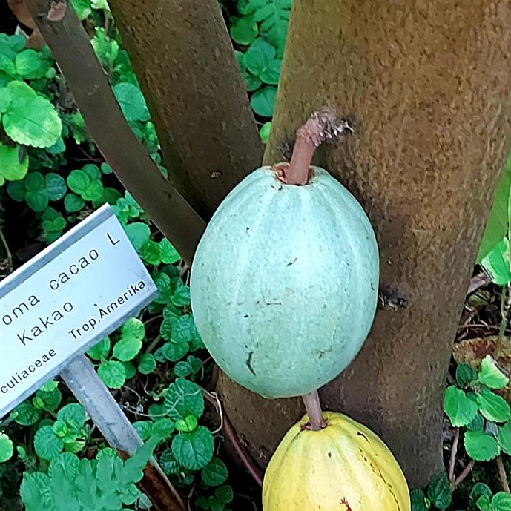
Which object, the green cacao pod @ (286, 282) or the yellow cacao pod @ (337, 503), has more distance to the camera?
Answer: yellow cacao pod
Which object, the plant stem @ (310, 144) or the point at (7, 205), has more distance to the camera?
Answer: point at (7, 205)
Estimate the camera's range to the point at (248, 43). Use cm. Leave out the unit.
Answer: 123.2
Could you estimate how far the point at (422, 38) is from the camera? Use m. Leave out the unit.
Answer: 0.654
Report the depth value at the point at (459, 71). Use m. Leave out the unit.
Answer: 0.666
